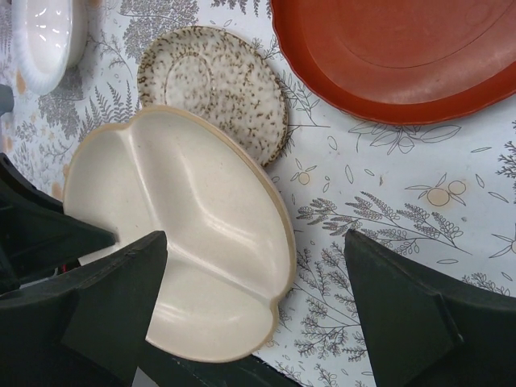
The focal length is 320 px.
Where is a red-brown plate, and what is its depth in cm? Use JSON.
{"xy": [398, 62], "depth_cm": 18.7}
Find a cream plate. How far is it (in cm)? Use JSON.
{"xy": [165, 171], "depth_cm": 24.5}
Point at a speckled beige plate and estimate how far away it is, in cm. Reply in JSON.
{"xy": [201, 70], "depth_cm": 27.7}
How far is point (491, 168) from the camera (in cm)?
16.7
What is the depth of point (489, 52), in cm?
16.2
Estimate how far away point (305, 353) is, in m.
0.252
